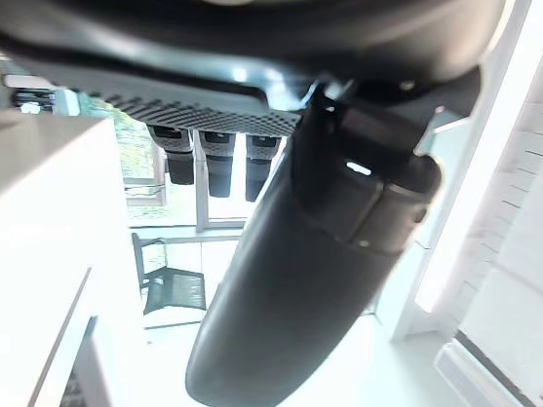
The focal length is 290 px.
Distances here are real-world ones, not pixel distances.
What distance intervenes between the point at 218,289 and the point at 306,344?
26 mm

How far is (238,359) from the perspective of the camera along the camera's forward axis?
0.255 ft

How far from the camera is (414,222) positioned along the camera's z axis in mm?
63

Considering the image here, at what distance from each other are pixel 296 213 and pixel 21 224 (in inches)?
6.49

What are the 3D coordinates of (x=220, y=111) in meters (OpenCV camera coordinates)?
(-0.013, -0.023, 0.073)

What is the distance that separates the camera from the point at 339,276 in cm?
6.7

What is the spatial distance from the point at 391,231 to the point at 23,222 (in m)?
0.183

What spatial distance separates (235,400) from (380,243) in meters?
0.067

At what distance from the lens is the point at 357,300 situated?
70 millimetres

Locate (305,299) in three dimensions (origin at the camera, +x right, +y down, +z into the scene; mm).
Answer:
(8, 23, 70)

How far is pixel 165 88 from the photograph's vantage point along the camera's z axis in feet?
0.199

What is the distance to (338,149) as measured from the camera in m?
0.060

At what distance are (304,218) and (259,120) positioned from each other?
3.1 cm

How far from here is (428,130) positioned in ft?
0.203

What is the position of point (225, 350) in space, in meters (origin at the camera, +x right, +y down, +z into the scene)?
(-0.012, 0.039, 0.078)

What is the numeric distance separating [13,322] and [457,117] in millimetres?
199

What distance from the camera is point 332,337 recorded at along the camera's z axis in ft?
0.244

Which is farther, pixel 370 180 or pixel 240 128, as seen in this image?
pixel 240 128

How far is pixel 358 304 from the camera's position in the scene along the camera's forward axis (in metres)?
0.071
